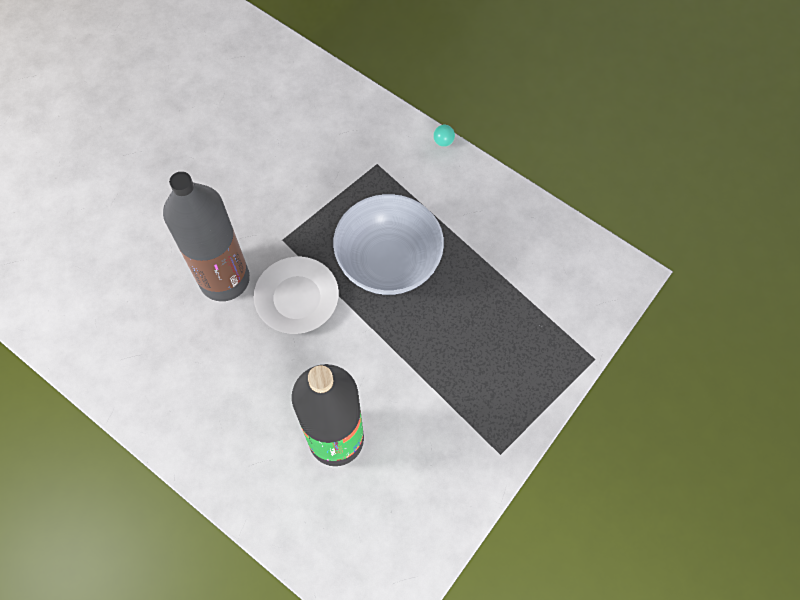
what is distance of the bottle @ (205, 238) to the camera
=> Around 1.15 m.
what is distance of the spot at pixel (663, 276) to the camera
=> Around 1.38 m.
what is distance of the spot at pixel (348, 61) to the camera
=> Around 2.75 m.
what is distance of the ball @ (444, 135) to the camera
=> Around 1.45 m.
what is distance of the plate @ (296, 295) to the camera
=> Around 1.35 m.
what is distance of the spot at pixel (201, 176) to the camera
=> Around 1.45 m.
